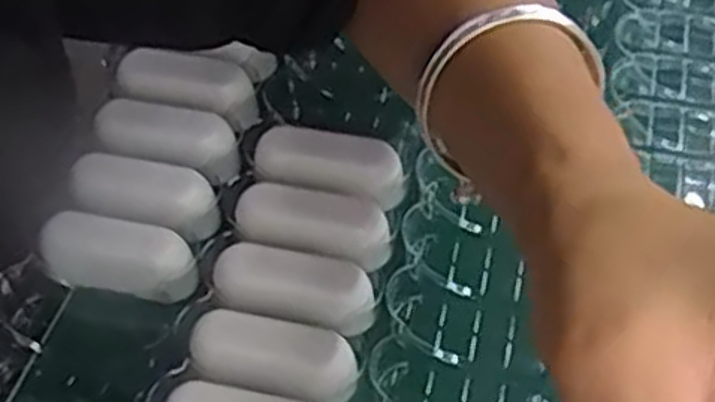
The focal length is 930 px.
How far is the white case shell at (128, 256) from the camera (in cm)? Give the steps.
Endpoints: (39, 243), (198, 272)
Actual span: about 6.6 cm
Span in the image = sqrt((198 - 39)^2 + (272 - 243)^2) = 162 px
Depth = focal length * actual span / span in the image = 930 * 6.6 / 162 = 37.9 cm
